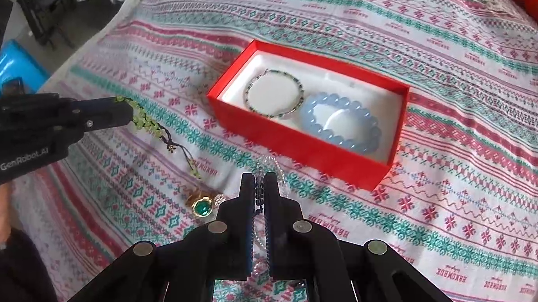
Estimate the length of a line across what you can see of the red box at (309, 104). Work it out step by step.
True size ≈ 10.7 cm
Opposite edges: (288, 156), (329, 57)
Size in the image = √((329 − 288)² + (156 − 57)²) = 107 px
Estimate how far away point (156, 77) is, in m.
0.309
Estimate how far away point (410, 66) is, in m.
0.269
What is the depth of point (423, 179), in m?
0.192
